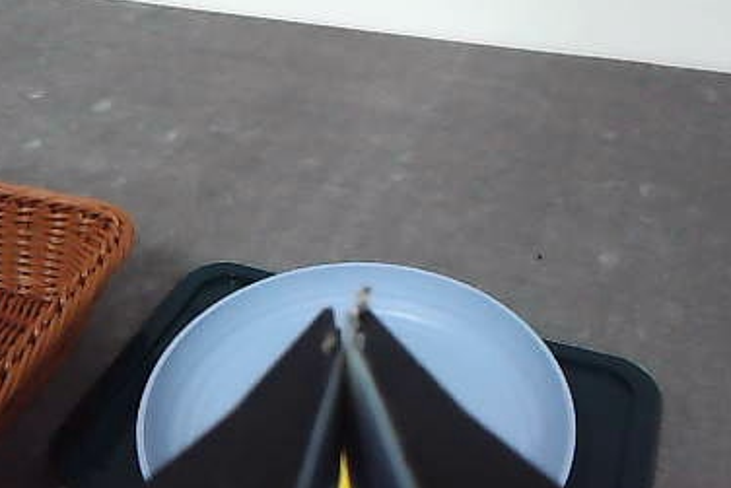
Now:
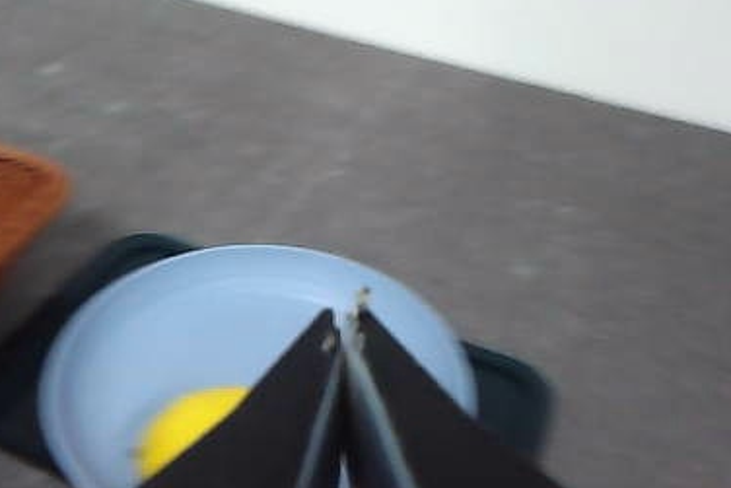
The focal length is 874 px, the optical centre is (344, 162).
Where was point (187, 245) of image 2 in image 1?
[260, 271]
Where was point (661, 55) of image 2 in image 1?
[726, 11]
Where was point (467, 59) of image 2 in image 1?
[520, 40]
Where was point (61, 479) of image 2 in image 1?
out of view
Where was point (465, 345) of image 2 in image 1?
[553, 345]
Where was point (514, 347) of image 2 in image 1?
[609, 341]
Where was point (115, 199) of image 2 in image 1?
[182, 231]
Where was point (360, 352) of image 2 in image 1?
on the gripper
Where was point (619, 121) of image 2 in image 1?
[688, 86]
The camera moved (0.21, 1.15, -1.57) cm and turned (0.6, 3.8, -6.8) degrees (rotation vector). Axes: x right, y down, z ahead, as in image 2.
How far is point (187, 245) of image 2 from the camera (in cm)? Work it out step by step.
Same point in image 1: (260, 271)
Lens distortion: small
Corrected for the turn = (260, 271) rotated by (-0.6, -3.8, 6.8) degrees = (188, 267)
Shift in y = 267 - 245 = 22 px
Pixels from centre = 267 - 162 = 105 px
Depth = (focal length * move down - pixels from centre * move ahead) / shift = (874 * 1.15 - 105 * (-1.57)) / 22 = (1005.1 - (-164.85)) / 22 = 1169.95 / 22 = 53.2 cm
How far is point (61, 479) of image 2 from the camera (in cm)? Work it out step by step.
Same point in image 1: out of view, so can't triangulate
Estimated depth ~ 39.3 cm
